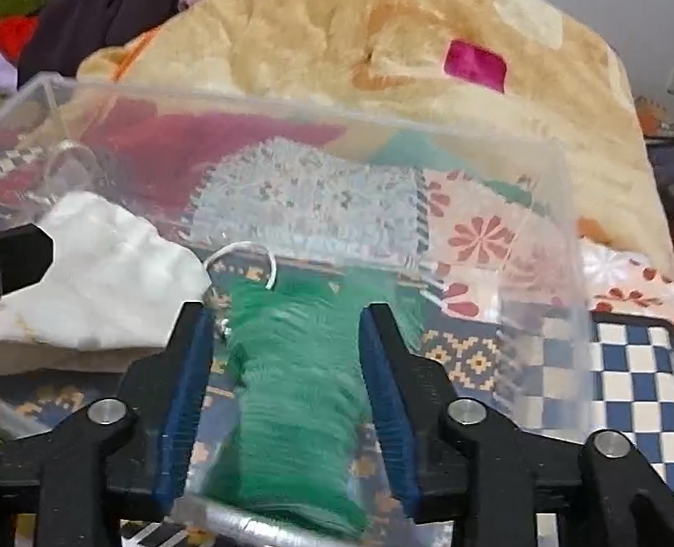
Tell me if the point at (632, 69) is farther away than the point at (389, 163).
yes

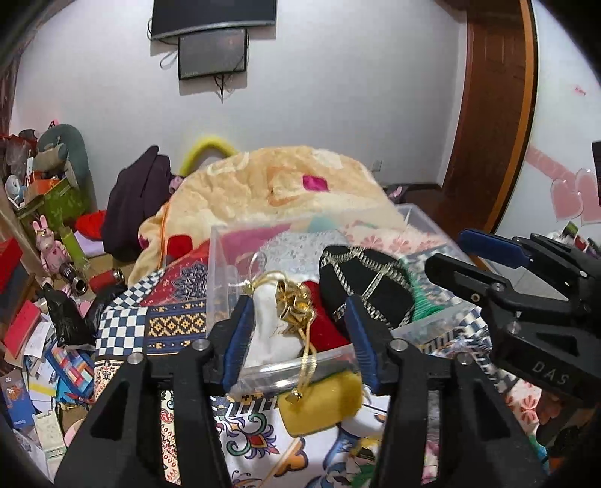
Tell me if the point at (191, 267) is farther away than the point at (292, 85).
no

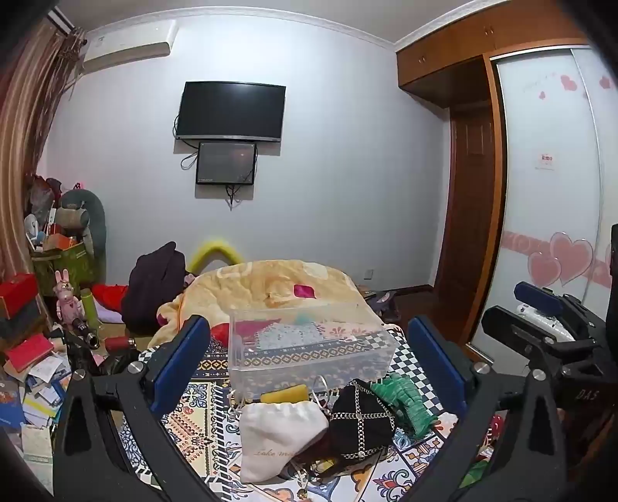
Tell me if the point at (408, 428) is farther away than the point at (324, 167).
no

